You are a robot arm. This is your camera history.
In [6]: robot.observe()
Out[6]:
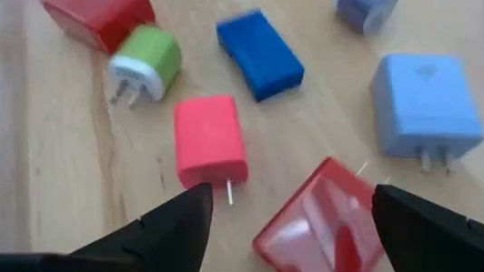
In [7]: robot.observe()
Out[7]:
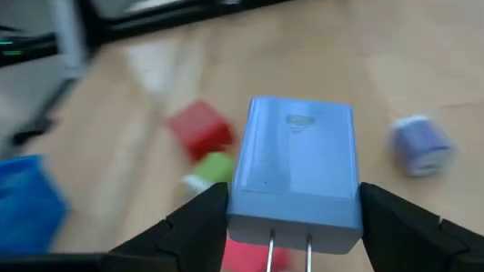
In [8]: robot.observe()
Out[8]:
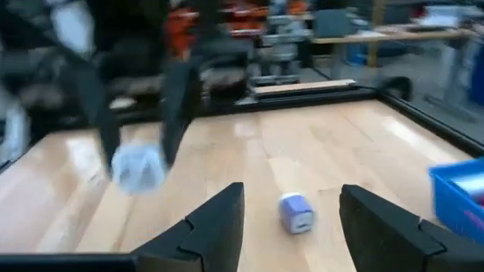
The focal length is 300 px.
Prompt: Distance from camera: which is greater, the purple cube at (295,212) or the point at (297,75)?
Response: point at (297,75)

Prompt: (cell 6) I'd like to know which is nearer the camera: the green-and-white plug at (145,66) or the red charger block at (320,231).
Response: red charger block

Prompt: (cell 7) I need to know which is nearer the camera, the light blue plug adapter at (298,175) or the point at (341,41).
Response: light blue plug adapter at (298,175)

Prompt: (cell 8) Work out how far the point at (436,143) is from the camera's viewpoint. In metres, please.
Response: 0.465

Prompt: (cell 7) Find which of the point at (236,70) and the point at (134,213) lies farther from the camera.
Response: point at (236,70)

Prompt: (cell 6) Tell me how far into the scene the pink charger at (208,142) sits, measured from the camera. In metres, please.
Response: 0.138

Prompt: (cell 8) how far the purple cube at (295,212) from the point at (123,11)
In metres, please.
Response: 0.236

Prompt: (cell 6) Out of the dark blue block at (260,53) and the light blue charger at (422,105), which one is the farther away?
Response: dark blue block

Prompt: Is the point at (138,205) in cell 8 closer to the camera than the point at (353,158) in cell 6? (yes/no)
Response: No

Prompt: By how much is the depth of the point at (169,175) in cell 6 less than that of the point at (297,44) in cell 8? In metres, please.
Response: 2.032

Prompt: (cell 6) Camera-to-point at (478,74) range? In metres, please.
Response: 0.188

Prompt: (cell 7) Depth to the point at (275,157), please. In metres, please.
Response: 0.104

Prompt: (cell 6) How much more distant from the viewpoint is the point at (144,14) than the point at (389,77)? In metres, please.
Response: 0.053

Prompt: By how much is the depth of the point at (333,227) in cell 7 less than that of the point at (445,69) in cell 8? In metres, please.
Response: 2.769

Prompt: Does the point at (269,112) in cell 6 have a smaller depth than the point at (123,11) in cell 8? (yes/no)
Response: Yes

